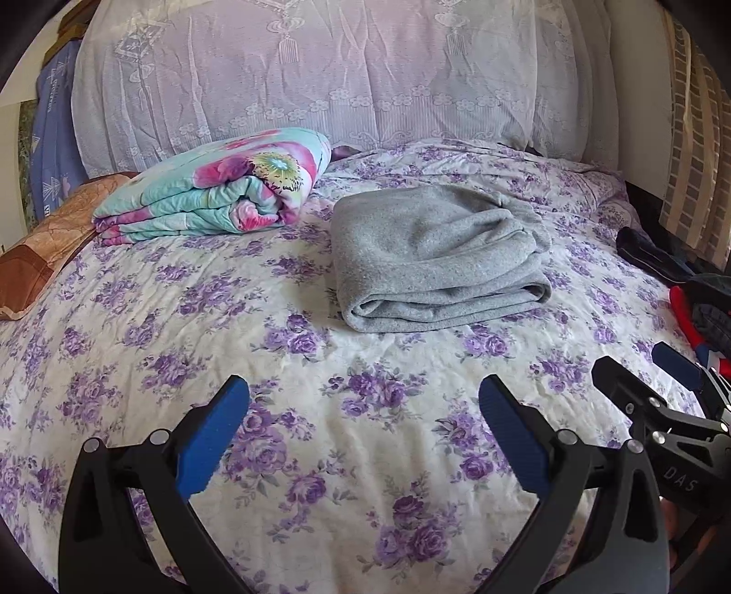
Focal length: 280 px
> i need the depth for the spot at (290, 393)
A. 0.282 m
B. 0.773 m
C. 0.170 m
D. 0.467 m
C. 0.170 m
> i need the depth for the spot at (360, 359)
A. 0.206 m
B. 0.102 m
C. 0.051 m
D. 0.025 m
A. 0.206 m
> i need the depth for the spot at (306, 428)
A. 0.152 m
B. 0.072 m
A. 0.152 m
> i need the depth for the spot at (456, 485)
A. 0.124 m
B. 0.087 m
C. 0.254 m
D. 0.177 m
A. 0.124 m
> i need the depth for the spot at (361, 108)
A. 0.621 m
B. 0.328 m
A. 0.621 m
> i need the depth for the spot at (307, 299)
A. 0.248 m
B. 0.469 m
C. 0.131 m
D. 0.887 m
A. 0.248 m
